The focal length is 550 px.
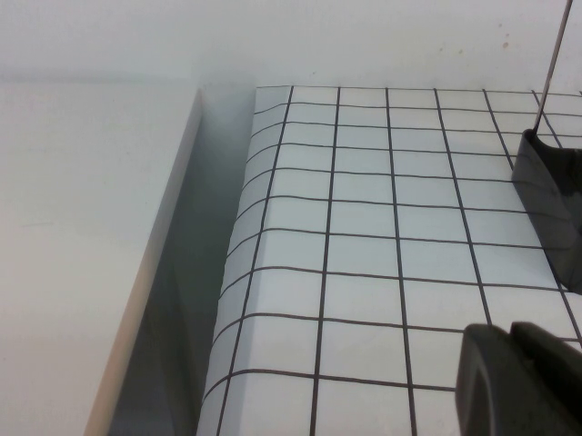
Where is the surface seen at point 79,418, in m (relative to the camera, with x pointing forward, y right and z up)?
(0.273, -0.102, -0.095)

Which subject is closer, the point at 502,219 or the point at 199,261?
the point at 502,219

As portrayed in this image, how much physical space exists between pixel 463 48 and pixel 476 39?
0.56 inches

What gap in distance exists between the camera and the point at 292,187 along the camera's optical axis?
1.397ft

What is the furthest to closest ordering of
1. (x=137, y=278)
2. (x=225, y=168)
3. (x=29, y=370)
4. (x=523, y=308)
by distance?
(x=225, y=168)
(x=137, y=278)
(x=523, y=308)
(x=29, y=370)

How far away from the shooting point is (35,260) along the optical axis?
364 mm

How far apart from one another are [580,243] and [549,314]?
4.5 centimetres

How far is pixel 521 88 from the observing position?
0.55 m

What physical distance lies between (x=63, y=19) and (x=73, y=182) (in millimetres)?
203

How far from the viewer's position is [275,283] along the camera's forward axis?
0.34m

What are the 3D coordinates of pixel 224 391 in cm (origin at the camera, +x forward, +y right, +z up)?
(28.9, -3.3, -8.7)

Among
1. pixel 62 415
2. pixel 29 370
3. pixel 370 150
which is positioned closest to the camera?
pixel 62 415

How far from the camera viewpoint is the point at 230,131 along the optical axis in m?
0.60

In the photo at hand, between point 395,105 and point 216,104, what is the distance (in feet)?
0.62

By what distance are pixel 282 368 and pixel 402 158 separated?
0.760 feet

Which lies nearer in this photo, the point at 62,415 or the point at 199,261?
the point at 62,415

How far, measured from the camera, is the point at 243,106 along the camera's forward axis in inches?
23.01

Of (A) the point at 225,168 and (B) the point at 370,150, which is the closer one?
(B) the point at 370,150

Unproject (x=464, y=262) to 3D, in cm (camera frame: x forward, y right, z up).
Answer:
(35.7, 11.5, -2.4)

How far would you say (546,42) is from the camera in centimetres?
52.4

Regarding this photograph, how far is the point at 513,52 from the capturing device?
1.746 ft

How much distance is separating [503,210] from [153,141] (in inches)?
11.57

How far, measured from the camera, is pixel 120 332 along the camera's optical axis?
318mm
